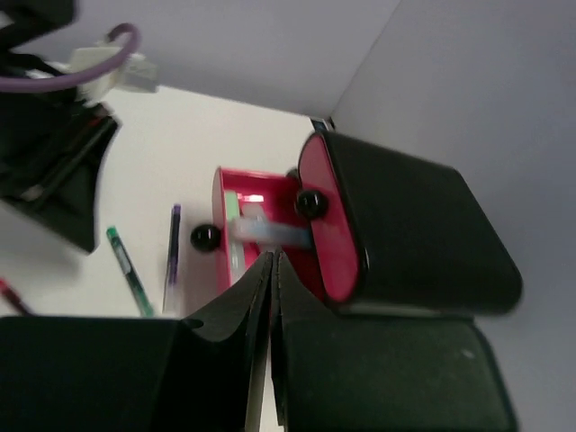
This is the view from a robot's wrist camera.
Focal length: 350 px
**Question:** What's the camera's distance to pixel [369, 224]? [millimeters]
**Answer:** Around 284 millimeters

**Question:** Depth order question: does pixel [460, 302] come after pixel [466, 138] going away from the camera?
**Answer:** No

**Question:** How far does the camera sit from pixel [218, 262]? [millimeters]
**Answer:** Around 339 millimeters

